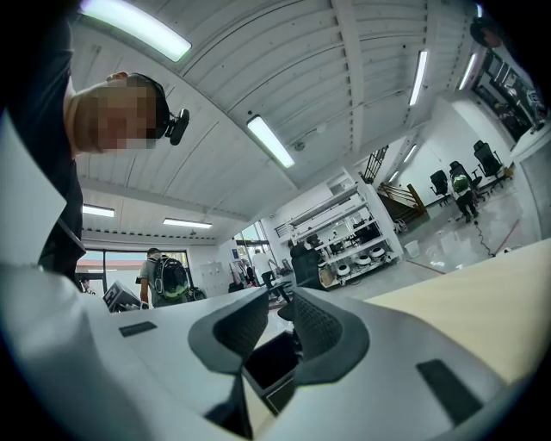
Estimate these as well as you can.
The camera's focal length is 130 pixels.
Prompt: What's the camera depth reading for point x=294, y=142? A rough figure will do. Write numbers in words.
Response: one hundred ninety-nine centimetres

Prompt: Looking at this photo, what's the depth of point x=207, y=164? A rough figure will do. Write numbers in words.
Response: one hundred ninety-five centimetres

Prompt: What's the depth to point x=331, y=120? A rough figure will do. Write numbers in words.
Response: one hundred ninety-five centimetres

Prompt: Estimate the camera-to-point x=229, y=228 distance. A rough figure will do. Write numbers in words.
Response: four hundred fifty-nine centimetres

